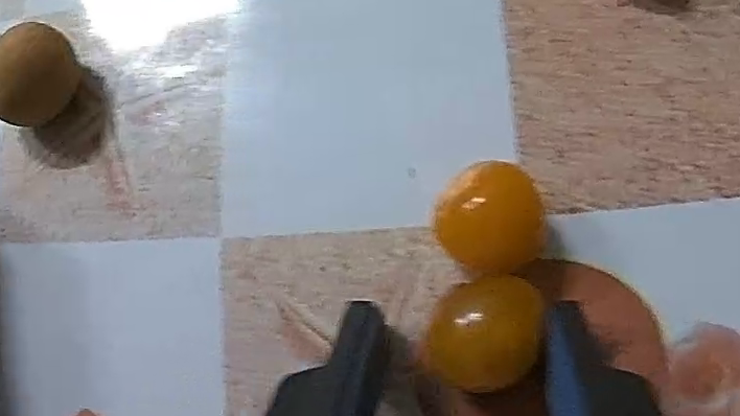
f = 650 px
Hey, how wide's the yellow cherry tomato @ (489, 215)?
2.2 cm
